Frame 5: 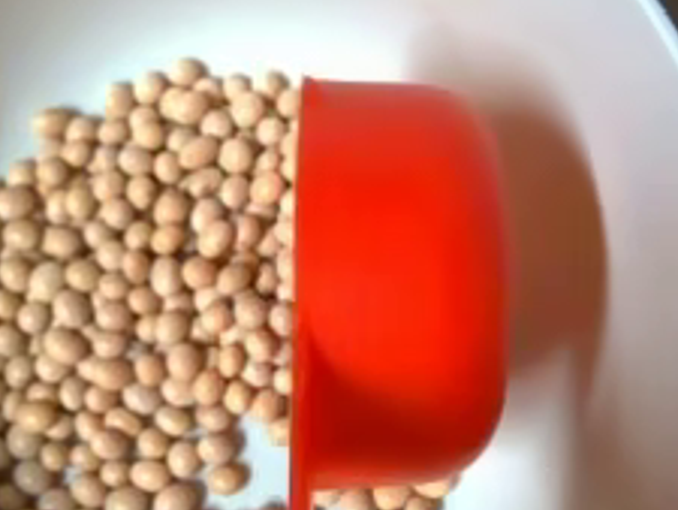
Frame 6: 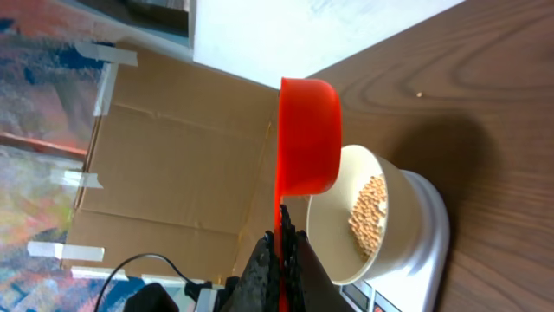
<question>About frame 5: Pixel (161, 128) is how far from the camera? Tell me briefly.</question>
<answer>About 7.8 inches.</answer>
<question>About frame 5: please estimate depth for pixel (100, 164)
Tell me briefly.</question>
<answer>Somewhere near 7.8 inches.</answer>
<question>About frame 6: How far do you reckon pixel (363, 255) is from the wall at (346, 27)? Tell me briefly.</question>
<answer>Around 15.7 inches, point to point.</answer>
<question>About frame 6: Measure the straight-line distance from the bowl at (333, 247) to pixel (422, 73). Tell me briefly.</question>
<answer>approx 11.3 inches</answer>
